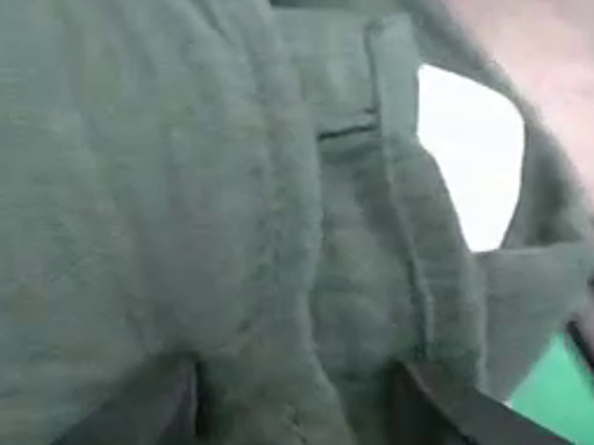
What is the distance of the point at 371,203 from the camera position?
106 mm

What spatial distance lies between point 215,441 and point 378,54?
0.191 feet

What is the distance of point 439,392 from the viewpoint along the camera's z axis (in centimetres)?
9.4

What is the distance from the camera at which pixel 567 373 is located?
0.574 ft

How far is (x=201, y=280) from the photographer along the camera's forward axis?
100mm

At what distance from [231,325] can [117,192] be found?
0.024 meters

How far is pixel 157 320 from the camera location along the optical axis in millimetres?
100

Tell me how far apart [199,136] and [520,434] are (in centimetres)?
5.4

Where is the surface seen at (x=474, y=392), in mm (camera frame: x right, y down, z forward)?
(21, 21, 95)

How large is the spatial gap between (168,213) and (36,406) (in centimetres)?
3.1

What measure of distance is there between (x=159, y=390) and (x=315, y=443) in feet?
0.074

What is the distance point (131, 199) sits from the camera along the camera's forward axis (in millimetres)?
101

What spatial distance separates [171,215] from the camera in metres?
0.101

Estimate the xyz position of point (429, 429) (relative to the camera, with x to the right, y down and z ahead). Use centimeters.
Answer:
(1.5, 2.4, 9.0)

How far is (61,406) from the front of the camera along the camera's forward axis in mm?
94

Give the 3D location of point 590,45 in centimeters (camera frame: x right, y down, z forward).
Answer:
(48.9, -29.6, 136.1)

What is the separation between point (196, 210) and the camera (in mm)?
101
